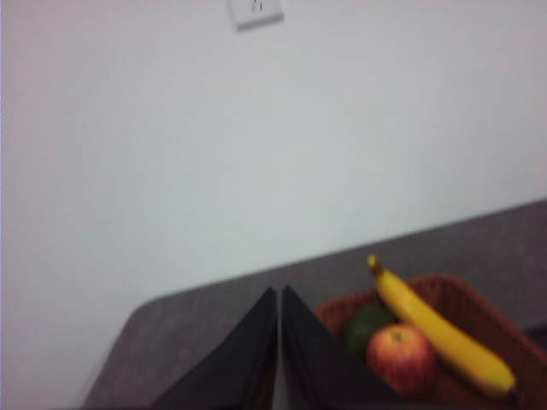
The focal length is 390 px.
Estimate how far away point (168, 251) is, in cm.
76.1
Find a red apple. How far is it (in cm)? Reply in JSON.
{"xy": [399, 354], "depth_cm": 37.8}
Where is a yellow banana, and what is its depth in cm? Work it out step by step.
Position in the image: (473, 360)
Edge pixels: (375, 281), (513, 393)
Size in pixels = sqrt((513 - 375)**2 + (393 - 281)**2) = 178 px
True size ~ 17.9 cm
Distance from the camera = focal length * true size / size in pixels = 390 * 17.9 / 178 = 39.2 cm
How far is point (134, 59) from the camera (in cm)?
66.1
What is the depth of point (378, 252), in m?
0.758
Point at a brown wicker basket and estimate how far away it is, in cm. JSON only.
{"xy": [453, 298], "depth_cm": 48.8}
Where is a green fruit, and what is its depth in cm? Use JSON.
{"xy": [371, 318], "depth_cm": 45.7}
